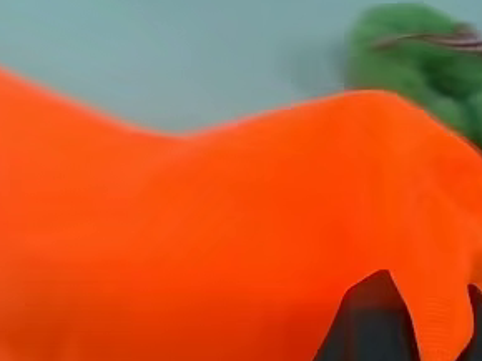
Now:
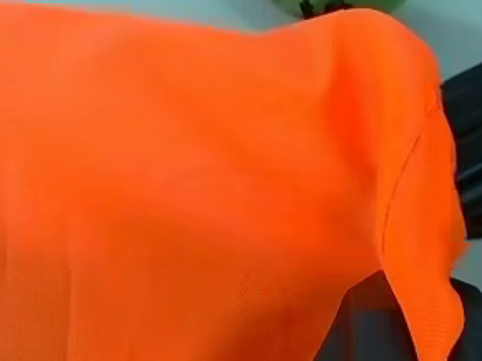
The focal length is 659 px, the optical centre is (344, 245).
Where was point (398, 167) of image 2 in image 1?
moved
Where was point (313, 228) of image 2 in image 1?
out of view
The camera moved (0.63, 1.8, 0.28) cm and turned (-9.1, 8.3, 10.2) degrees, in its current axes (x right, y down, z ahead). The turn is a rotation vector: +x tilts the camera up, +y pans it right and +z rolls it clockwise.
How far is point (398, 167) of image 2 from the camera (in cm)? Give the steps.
Same point in image 1: it moved, so can't triangulate
Estimated depth ≈ 9.0 cm
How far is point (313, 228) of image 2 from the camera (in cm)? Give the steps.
Same point in image 1: out of view, so can't triangulate
Estimated depth ≈ 10.6 cm
